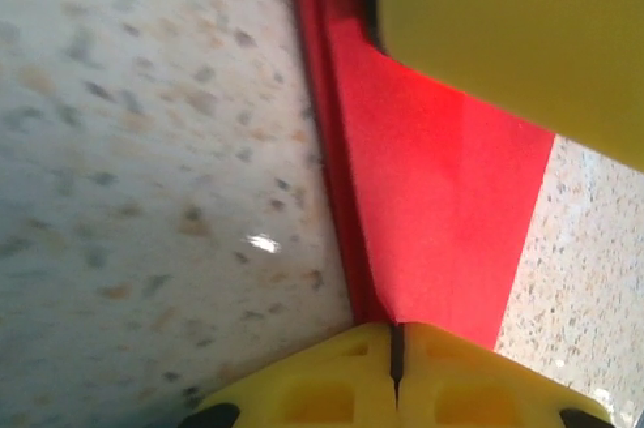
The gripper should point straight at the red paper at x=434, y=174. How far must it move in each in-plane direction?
right 0.7 cm, up 2.5 cm
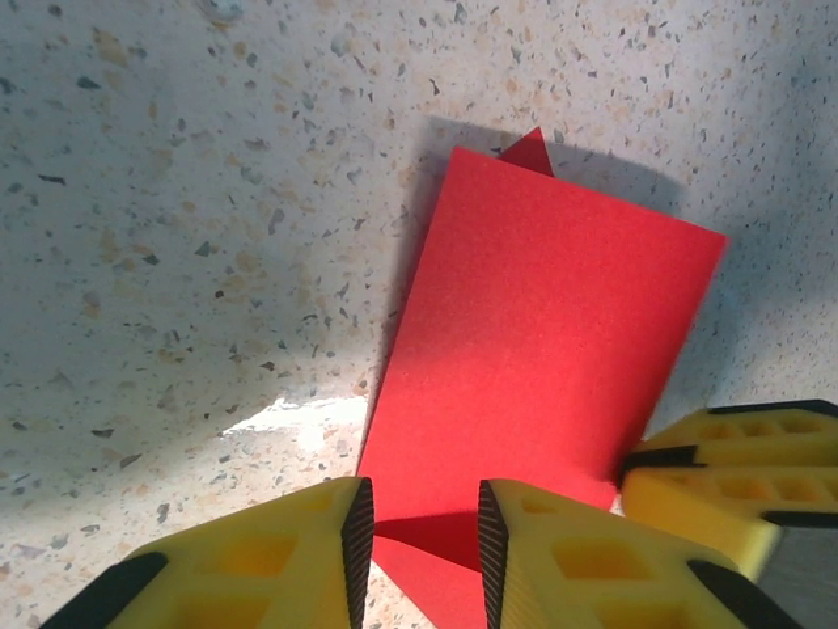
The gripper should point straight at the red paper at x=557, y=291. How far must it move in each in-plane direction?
right 3.3 cm, up 1.9 cm
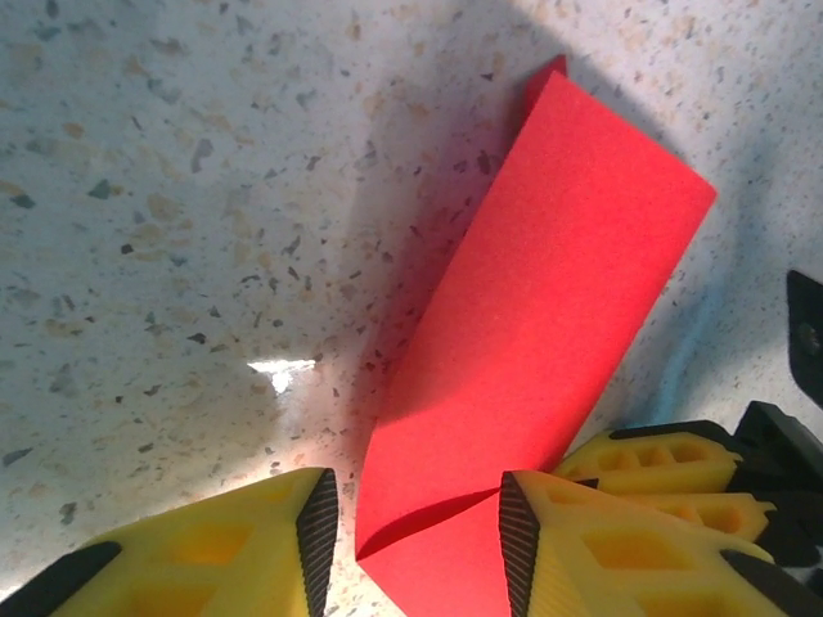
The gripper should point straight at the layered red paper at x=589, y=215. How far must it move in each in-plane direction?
right 3.7 cm, up 4.1 cm
